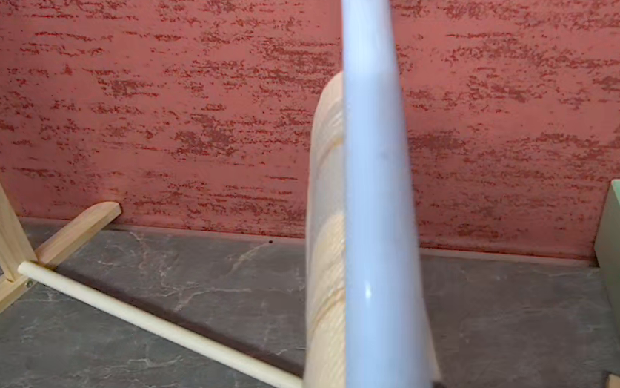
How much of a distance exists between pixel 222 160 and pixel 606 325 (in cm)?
42.9

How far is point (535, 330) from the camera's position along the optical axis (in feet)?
1.541

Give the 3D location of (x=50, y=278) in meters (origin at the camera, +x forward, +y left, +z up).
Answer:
(0.565, 0.253, -0.074)

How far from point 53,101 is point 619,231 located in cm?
60.2

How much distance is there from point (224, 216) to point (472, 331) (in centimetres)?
31.7

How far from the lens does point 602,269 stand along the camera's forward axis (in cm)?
50.0

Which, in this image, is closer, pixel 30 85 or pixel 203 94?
pixel 203 94

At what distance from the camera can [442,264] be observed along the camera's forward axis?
0.542m

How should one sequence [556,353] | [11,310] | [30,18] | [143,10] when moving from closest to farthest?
[556,353] < [143,10] < [30,18] < [11,310]

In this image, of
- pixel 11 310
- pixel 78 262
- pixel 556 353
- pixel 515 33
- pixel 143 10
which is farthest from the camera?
pixel 78 262

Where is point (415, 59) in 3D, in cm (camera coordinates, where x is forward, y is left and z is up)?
(44.7, -10.0, 11.8)

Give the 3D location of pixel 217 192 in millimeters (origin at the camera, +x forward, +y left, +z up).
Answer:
(611, 102, 6)

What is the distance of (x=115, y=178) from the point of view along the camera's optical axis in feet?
2.083

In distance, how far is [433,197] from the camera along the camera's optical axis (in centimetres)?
54.3

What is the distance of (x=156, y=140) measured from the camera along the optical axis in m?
0.583

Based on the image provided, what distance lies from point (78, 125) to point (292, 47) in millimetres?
273

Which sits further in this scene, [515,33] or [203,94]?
[203,94]

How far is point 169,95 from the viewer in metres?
0.542

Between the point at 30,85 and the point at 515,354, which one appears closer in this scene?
the point at 515,354

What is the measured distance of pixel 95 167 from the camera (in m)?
0.631

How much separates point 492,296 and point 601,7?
11.06 inches

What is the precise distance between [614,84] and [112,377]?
516mm

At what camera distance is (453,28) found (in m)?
0.419
